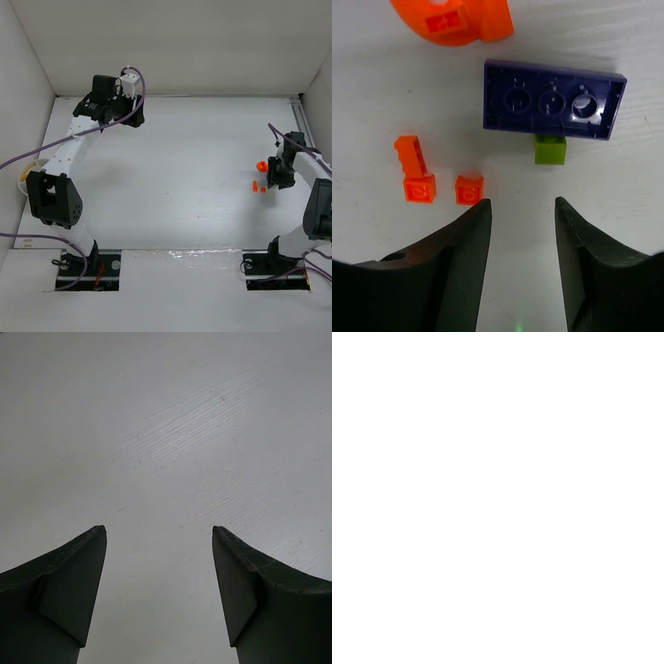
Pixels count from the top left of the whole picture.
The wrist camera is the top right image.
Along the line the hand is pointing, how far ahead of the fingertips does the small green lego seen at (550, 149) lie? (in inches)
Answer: The small green lego seen at (550, 149): 0.6 in.
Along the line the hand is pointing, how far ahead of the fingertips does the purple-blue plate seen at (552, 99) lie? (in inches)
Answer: The purple-blue plate seen at (552, 99): 0.9 in.
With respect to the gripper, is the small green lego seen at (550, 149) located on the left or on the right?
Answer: I'm going with right.
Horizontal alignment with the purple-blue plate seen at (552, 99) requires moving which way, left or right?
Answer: Right, I think.
